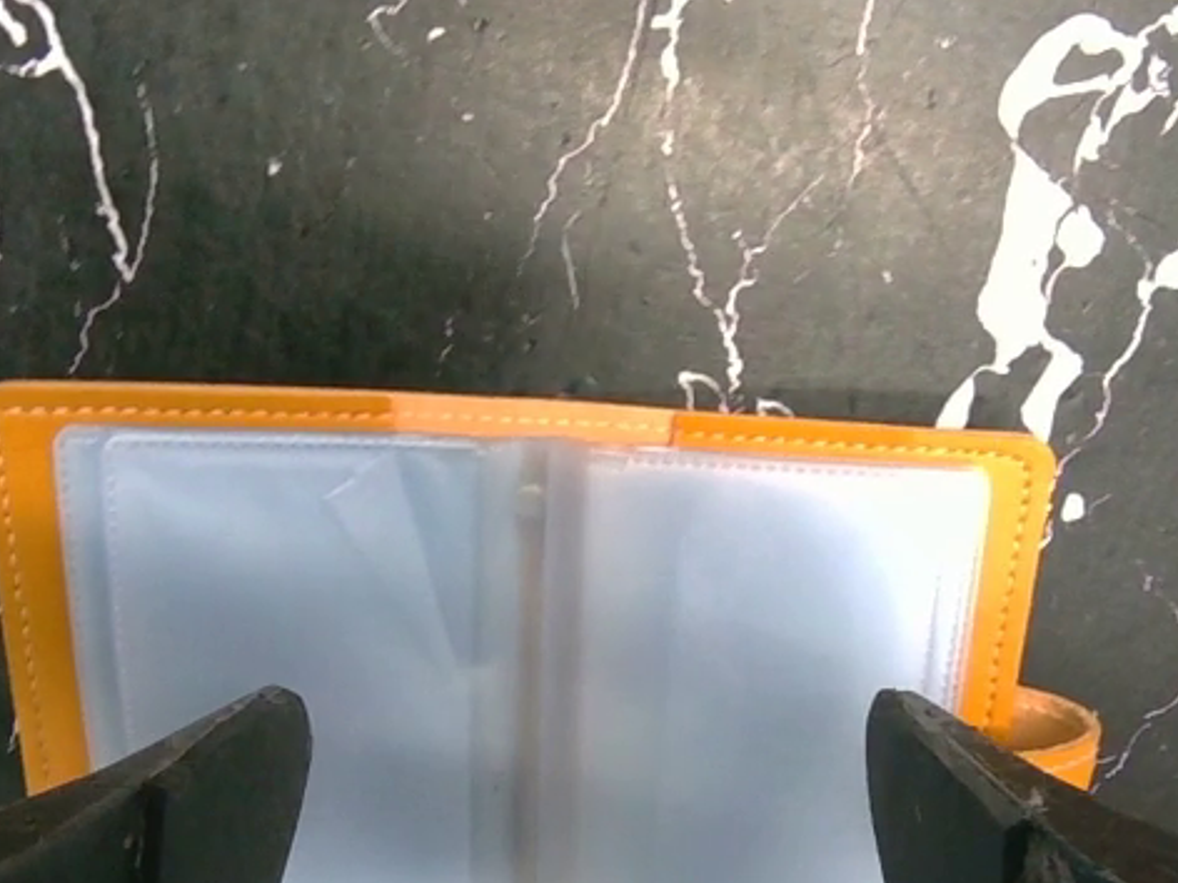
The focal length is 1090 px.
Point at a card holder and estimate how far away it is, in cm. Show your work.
Position in the image: (585, 607)
Opposite edges: (14, 674), (1094, 722)
Apparent span = √((1094 - 14)² + (722 - 674)²) = 1081 px
Actual span ≈ 17.8 cm
Distance from the camera = focal length × actual span / apparent span = 1090 × 17.8 / 1081 = 17.9 cm
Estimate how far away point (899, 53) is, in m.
0.157
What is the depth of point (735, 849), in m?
0.179
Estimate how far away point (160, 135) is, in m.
0.150
